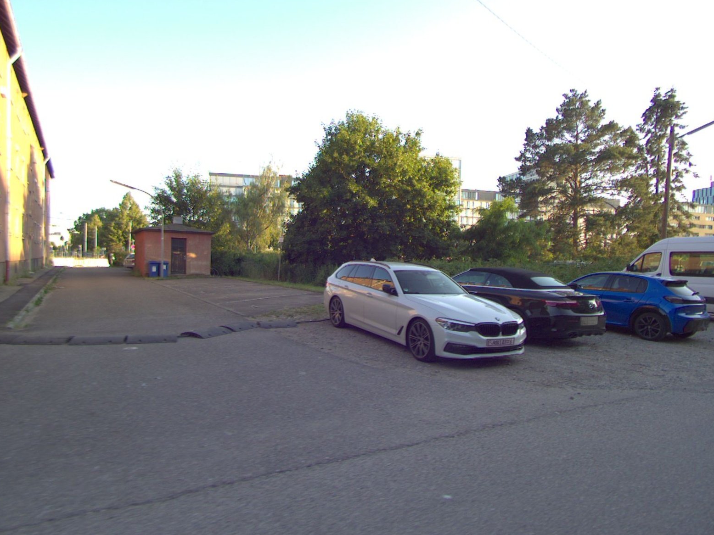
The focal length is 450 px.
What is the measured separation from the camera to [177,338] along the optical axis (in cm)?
774

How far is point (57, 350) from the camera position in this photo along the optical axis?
21.5ft

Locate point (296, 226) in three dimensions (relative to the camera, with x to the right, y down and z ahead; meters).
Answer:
(-4.02, -2.56, 29.60)

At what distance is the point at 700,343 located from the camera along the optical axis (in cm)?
1003

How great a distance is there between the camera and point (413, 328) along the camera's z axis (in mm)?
7500

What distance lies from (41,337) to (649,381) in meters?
9.34

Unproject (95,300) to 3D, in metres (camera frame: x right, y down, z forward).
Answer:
(-7.88, 0.95, 13.23)

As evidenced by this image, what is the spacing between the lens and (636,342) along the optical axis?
975cm

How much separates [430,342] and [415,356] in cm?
40

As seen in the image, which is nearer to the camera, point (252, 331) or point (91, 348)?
point (91, 348)

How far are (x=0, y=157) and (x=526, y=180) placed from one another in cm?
4053

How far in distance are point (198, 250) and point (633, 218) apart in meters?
35.0

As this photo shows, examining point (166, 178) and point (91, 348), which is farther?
point (166, 178)

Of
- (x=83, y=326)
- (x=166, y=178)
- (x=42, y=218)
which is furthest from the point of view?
(x=42, y=218)

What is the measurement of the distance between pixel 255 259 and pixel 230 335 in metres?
31.0

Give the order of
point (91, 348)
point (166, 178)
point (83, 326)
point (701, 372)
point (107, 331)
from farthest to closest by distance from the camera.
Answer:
point (166, 178) → point (83, 326) → point (107, 331) → point (701, 372) → point (91, 348)

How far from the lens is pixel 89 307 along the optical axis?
11515 mm

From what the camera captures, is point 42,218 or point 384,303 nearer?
point 384,303

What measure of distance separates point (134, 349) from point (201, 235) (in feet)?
79.4

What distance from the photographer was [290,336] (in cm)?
846

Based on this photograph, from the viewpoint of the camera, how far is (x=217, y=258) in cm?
3709

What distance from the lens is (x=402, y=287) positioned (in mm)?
8067

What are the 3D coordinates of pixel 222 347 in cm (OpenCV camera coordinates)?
(-218, 125, 721)
